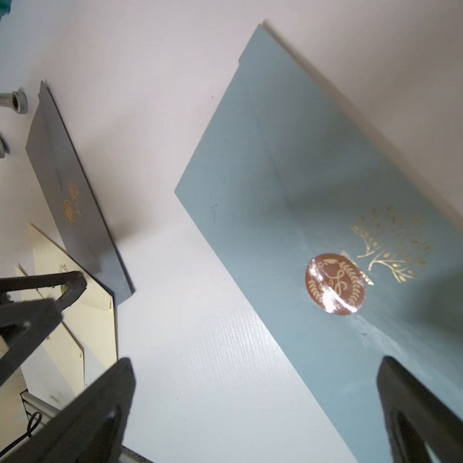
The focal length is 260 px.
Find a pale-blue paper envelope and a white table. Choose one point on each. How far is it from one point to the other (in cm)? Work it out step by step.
Pale-blue paper envelope: pixel (317, 193), depth ≈ 12.7 cm
White table: pixel (180, 304), depth ≈ 20.2 cm
Difference across the image ≈ 11.3 cm
Depth difference = 20.2 − 12.7 = 7.5 cm
Straight-line distance = √(difference across the image² + depth difference²) = √(11.3² + 7.5²) = 13.6 cm
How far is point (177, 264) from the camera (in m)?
0.20
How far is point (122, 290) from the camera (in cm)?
24.6
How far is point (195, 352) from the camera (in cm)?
20.4
